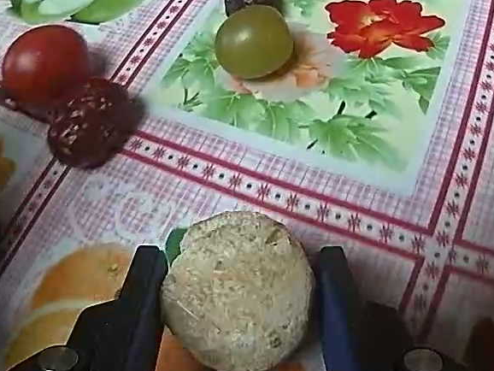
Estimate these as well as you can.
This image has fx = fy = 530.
Query: If the image were displayed upside down on a monitor, which of the dark fruit at pixel column 92, row 120 or the red tomato at pixel column 45, row 62 would a viewer see further down the screen?
Result: the red tomato
Query: Pulling the red tomato at pixel column 45, row 62 to centre it in the picture: is the leading edge its left or right side?
Result: right
